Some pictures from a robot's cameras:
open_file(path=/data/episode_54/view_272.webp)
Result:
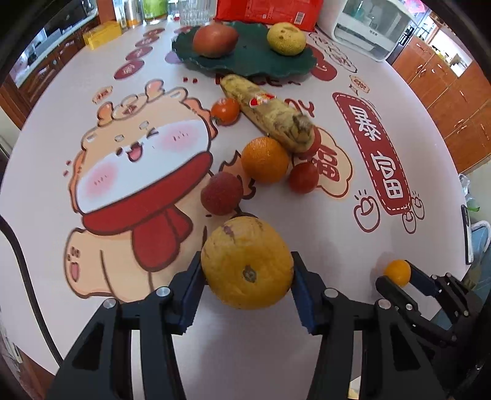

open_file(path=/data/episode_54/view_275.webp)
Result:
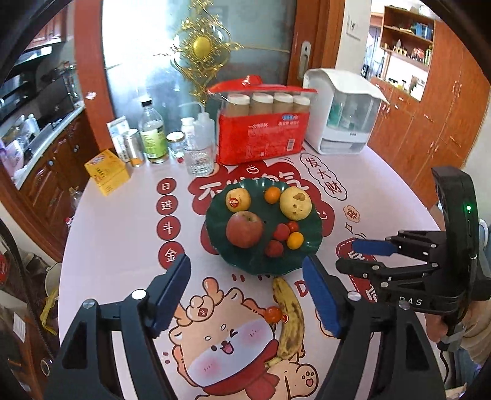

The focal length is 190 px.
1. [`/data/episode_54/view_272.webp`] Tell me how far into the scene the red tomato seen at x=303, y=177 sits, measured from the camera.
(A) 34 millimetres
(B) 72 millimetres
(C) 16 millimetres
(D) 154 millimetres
D
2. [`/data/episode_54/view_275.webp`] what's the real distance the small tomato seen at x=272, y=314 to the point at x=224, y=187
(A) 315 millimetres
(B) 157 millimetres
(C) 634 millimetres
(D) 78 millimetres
A
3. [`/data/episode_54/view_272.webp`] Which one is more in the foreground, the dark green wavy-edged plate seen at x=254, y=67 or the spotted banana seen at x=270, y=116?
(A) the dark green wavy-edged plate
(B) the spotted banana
B
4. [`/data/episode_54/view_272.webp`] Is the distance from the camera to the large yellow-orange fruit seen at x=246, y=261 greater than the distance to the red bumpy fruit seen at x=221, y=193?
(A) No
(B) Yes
A
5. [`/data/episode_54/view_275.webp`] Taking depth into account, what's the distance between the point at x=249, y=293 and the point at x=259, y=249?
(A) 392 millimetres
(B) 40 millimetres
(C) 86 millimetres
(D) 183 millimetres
C
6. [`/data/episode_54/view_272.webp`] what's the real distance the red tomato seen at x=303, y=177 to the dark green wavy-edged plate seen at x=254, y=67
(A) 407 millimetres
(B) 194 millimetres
B
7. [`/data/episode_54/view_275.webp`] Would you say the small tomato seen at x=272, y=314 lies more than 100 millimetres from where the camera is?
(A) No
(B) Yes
B
